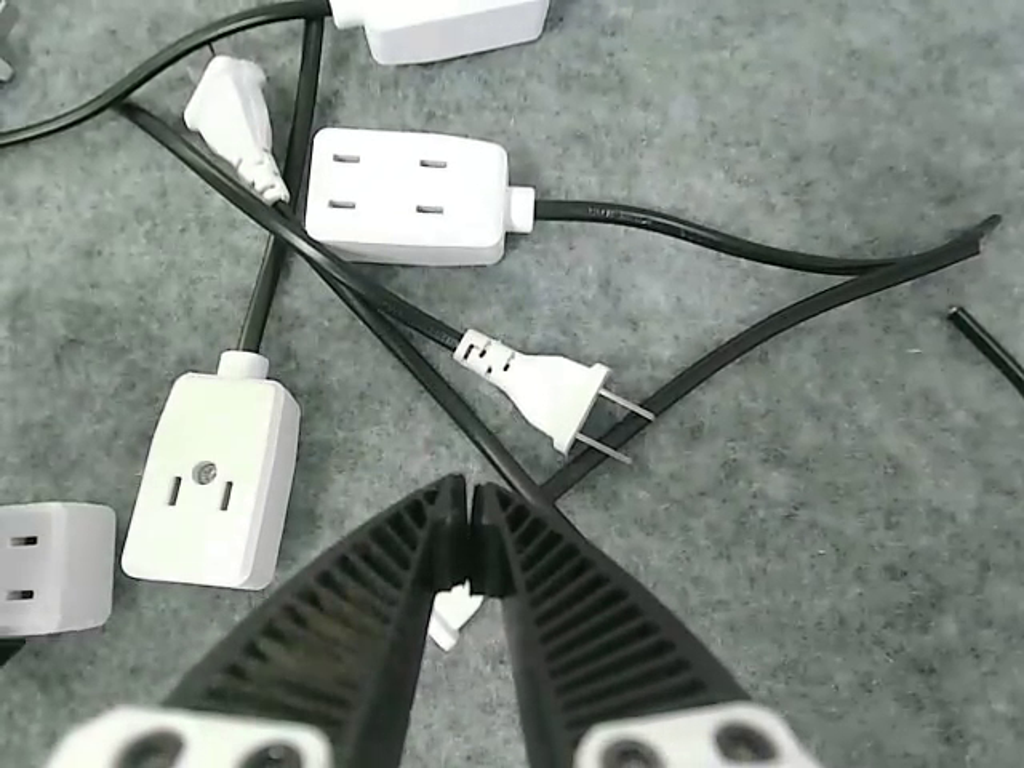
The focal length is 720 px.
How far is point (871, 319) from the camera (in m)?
0.194
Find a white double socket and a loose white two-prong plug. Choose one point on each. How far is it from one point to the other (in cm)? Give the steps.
White double socket: at (410, 196), depth ≈ 18.1 cm
Loose white two-prong plug: at (544, 388), depth ≈ 18.1 cm
Offset across the image ≈ 5.9 cm
Depth offset = 18.1 − 18.1 = 0.0 cm
Distance = √(offset across the image² + depth offset²) = √(5.9² + 0.0²) = 5.9 cm
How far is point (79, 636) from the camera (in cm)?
18.3
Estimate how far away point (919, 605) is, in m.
0.182
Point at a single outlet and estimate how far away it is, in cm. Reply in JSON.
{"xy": [212, 479], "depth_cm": 17.1}
